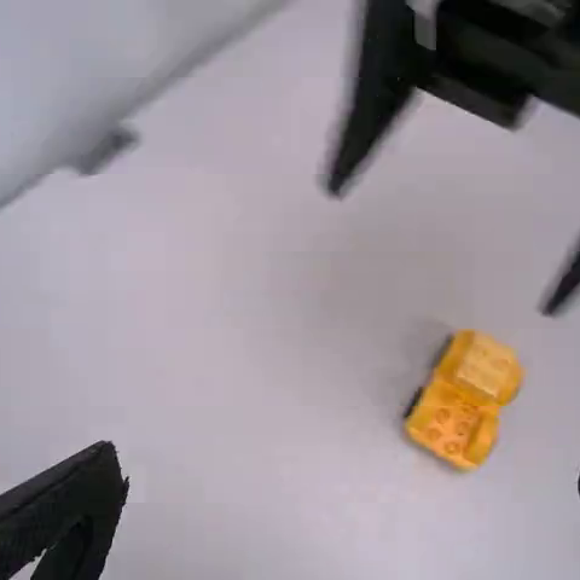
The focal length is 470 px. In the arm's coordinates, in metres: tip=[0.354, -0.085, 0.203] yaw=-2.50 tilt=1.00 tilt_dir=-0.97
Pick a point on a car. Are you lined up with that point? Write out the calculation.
Car: pixel (464, 399)
Spot straight below the gripper: (329, 541)
Gap right in the picture: about 0.094 m
Gap up in the picture: about 0.089 m
Picture right, in the arm's axes = (cos(yaw), sin(yaw)) = (cos(-2.50), sin(-2.50)) = (-0.801, -0.598)
Picture up, in the arm's axes = (-sin(yaw), cos(yaw)) = (0.598, -0.801)
Move = gap right * picture right + gap up * picture up = 0.094 * (-0.801, -0.598) + 0.089 * (0.598, -0.801) = (-0.022, -0.128) m
Goal = tip + move = (0.354, -0.085) + (-0.022, -0.128) = (0.332, -0.213) m
Length of the move = sqrt((-0.022)^2 + (-0.128)^2) = 0.130 m
Lined up (within 0.02 m)? 0.130 >= 0.02, so no
